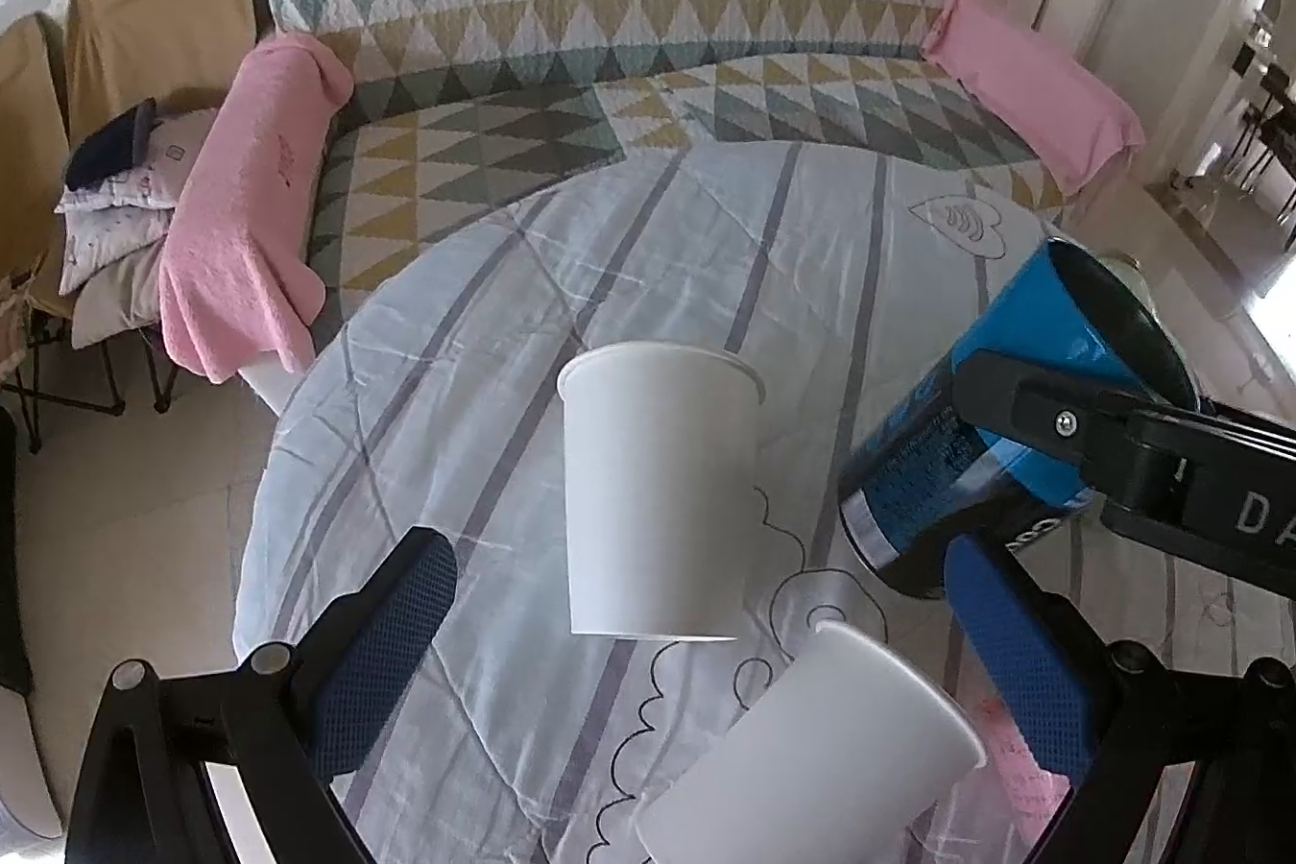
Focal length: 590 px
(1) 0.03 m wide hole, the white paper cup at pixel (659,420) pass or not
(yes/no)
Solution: no
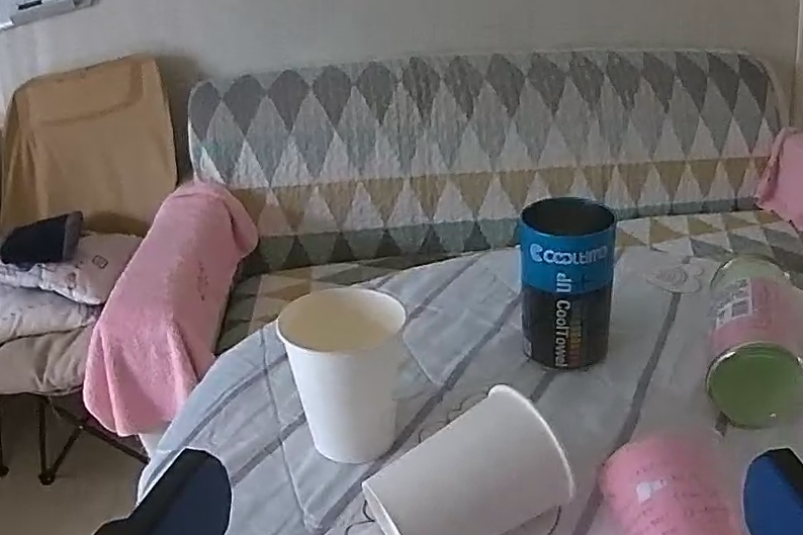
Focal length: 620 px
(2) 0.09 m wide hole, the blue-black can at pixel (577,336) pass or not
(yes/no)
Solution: yes
